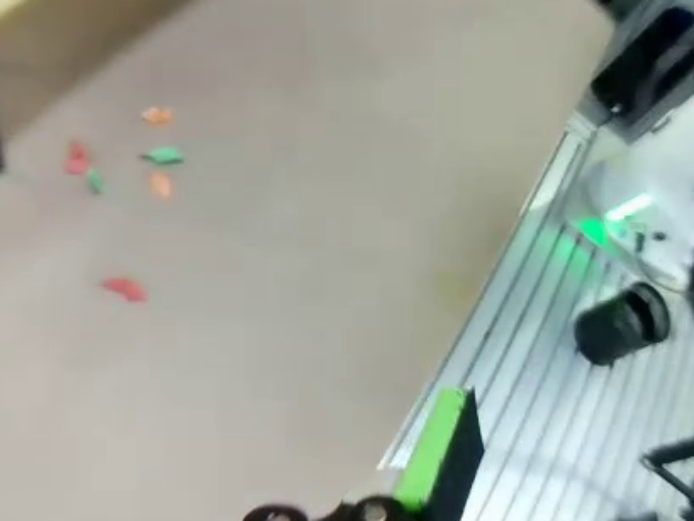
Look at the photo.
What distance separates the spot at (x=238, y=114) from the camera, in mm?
572 millimetres or so.

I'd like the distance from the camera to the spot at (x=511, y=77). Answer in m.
The spot at (x=511, y=77) sits about 0.68 metres away.

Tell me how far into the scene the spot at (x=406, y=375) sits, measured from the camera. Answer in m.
0.53 metres from the camera.

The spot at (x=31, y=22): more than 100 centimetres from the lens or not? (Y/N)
N

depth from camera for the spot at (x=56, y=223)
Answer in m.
Somewhere near 0.44 metres.

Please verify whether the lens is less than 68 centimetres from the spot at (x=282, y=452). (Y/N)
Y

